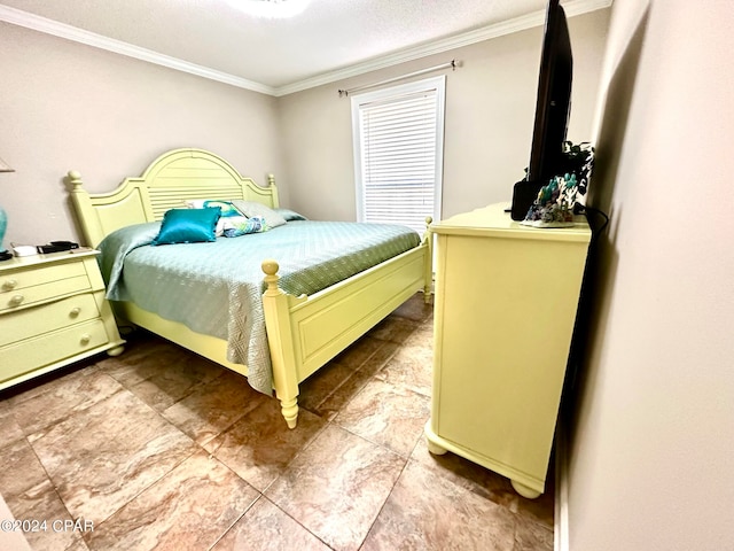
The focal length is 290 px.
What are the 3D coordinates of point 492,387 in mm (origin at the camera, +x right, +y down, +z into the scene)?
(452, 402, 1054)

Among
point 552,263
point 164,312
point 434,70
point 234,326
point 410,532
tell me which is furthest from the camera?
point 434,70

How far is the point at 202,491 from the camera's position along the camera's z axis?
3.84 feet

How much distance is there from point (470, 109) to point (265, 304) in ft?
8.28

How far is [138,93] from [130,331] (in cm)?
207

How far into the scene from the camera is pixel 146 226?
2338mm

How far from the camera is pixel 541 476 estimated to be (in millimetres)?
1043

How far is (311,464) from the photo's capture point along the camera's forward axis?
1275 millimetres

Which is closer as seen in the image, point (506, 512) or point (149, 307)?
point (506, 512)

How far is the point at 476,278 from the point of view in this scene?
976 mm

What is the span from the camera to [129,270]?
205cm

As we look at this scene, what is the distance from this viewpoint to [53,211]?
7.24 feet

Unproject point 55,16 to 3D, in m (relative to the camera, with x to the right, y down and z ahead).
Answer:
(-2.14, -1.78, 2.01)

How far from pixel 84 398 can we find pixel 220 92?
3035 mm

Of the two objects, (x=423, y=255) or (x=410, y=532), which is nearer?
(x=410, y=532)

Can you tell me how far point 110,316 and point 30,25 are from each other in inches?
81.0

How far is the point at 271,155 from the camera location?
12.4 feet

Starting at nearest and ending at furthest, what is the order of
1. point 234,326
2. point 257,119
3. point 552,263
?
point 552,263 < point 234,326 < point 257,119

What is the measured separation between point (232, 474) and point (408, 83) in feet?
10.9

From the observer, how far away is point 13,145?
2.01 m

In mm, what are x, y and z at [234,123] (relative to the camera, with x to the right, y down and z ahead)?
(-1499, -1719, 3312)

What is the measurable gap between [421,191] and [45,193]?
312 cm

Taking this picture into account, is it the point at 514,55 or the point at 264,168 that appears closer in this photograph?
the point at 514,55
